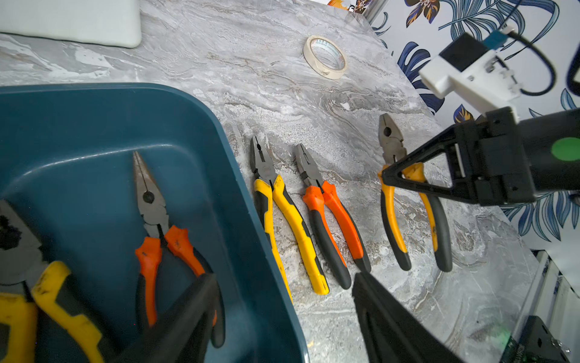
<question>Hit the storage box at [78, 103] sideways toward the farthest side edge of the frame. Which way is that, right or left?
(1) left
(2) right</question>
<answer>2</answer>
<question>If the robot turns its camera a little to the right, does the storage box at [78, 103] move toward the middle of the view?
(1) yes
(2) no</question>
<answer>2</answer>
